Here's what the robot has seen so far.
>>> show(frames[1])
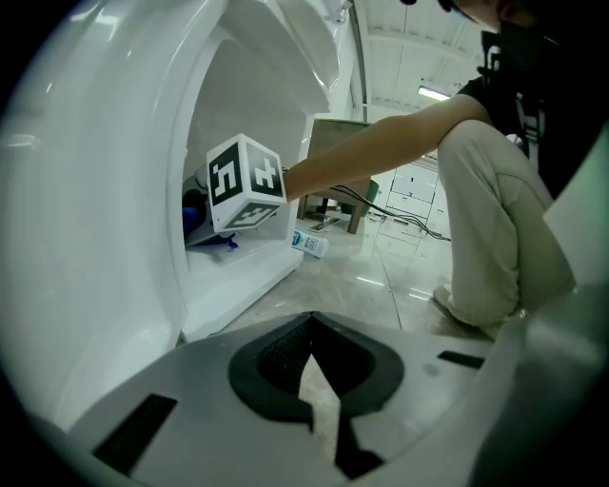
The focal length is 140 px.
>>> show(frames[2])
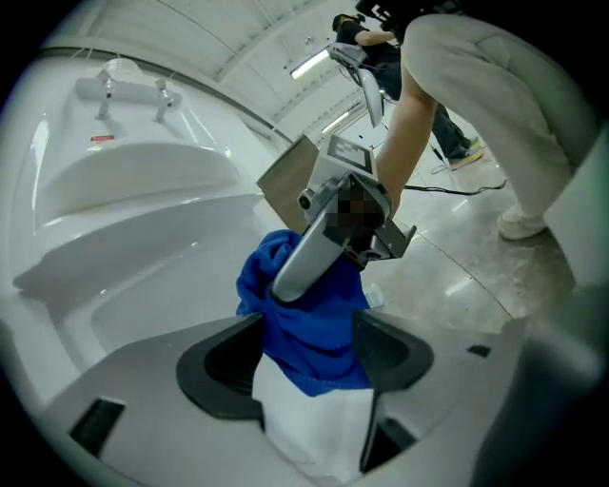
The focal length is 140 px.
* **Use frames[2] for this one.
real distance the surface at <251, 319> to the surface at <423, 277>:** 17.4 in
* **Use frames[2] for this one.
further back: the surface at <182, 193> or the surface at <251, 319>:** the surface at <182, 193>
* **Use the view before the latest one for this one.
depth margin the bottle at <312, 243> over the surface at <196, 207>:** 11.1 in
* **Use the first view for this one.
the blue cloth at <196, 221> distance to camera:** 7.4 in
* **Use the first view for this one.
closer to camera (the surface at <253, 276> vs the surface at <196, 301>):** the surface at <196, 301>
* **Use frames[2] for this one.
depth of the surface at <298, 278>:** 3.9 in
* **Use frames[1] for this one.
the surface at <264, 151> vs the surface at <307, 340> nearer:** the surface at <307, 340>
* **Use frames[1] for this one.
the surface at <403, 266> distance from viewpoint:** 20.9 in
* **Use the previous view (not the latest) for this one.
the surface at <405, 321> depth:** 9.6 in
